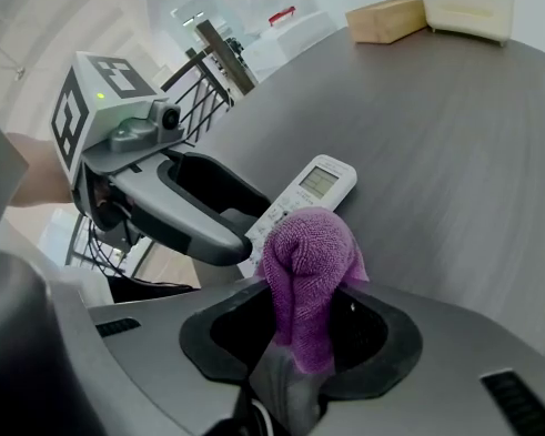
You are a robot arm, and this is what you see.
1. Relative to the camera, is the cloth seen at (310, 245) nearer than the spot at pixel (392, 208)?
Yep.
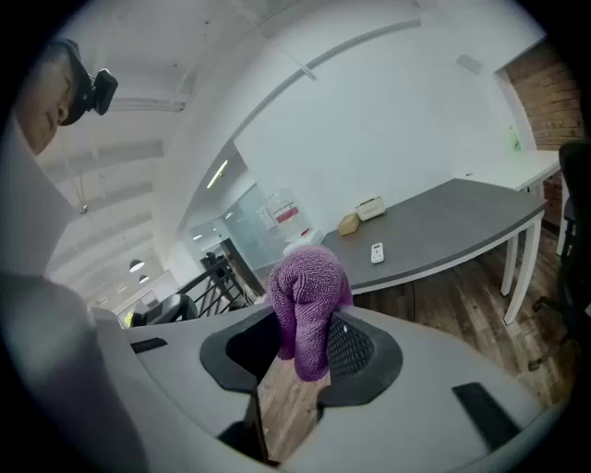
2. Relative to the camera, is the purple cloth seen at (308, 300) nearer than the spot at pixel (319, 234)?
Yep.
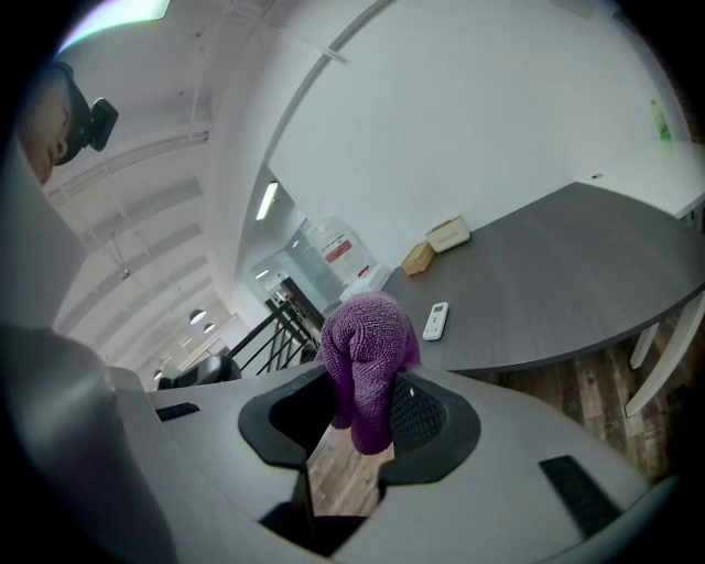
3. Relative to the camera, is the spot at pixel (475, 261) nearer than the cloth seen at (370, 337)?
Nope.
